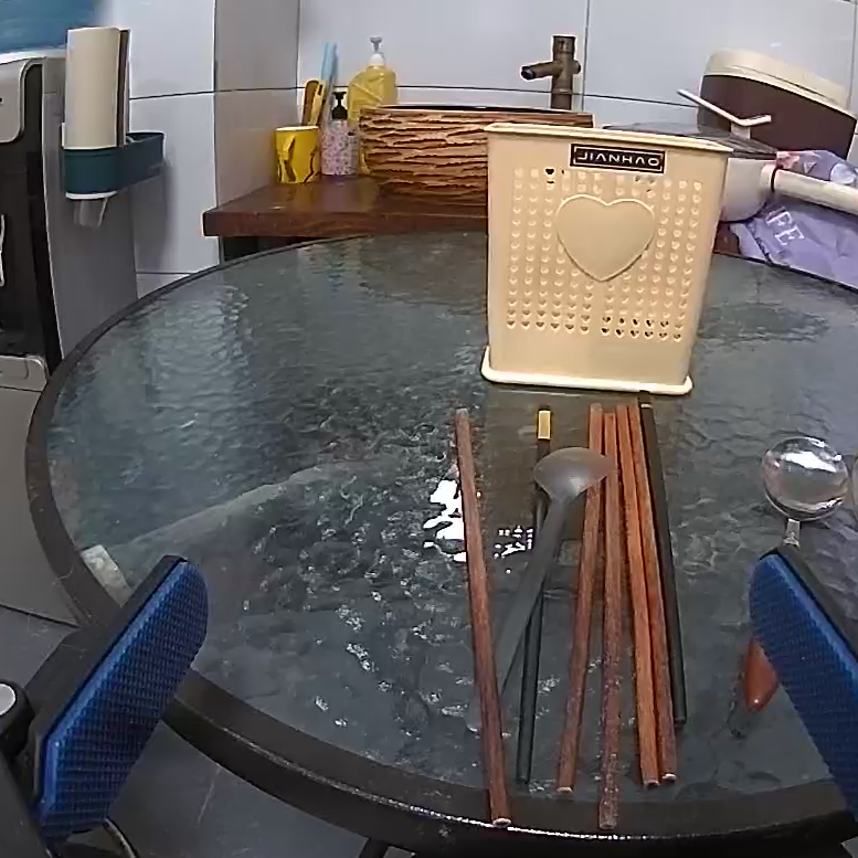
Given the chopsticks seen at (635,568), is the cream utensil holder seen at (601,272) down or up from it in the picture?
up

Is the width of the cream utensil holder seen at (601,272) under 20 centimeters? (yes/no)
yes

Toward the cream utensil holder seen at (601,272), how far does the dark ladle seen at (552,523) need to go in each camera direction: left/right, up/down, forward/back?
right 4.0 centimeters, up 12.2 centimeters and forward 10.8 centimeters

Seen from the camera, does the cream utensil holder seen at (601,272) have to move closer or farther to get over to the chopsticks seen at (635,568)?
closer

